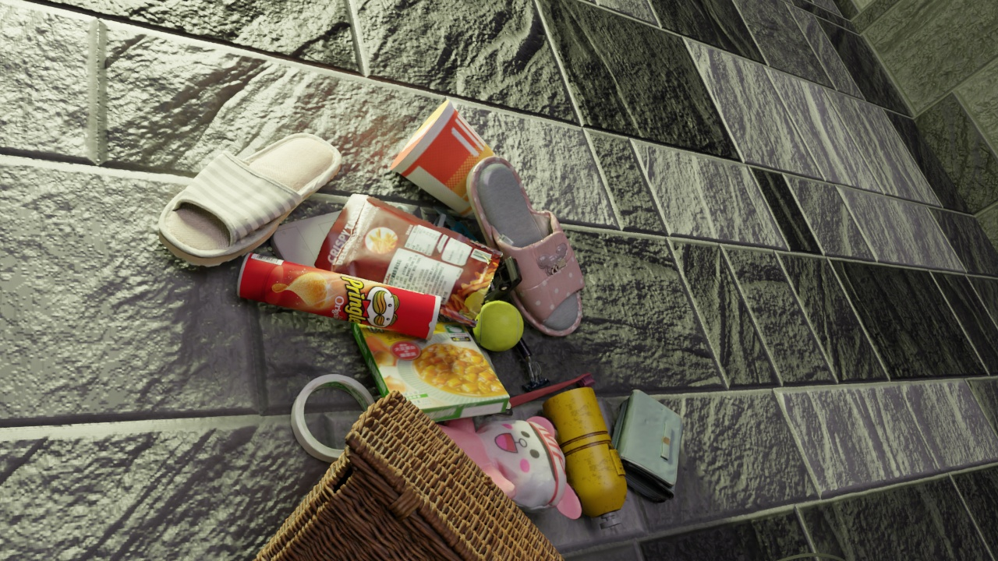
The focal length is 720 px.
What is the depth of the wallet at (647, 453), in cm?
97.0
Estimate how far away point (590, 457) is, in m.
0.850
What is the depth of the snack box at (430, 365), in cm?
81.1
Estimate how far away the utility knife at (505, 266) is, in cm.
100.6
